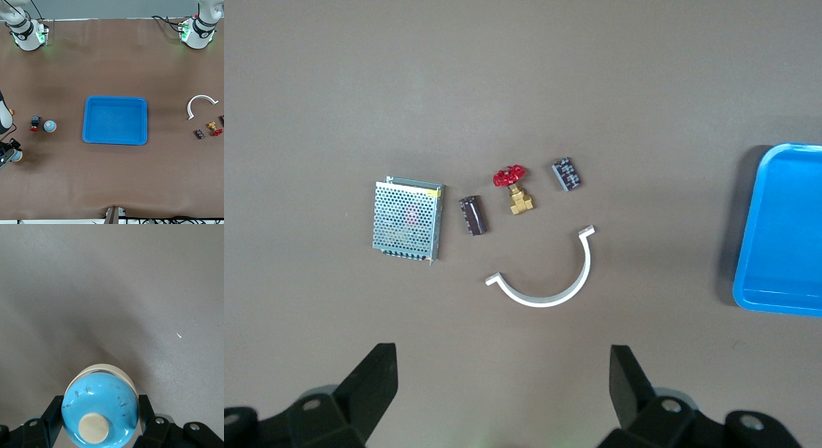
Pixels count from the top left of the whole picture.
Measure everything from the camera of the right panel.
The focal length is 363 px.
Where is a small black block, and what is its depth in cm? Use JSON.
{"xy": [565, 173], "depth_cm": 55.5}
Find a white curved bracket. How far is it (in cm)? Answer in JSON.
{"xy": [546, 302], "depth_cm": 60.9}
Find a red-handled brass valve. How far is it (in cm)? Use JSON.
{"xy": [515, 187], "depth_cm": 56.6}
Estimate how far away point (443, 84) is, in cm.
56.4
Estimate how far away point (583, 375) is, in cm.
65.3
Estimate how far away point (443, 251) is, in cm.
62.0
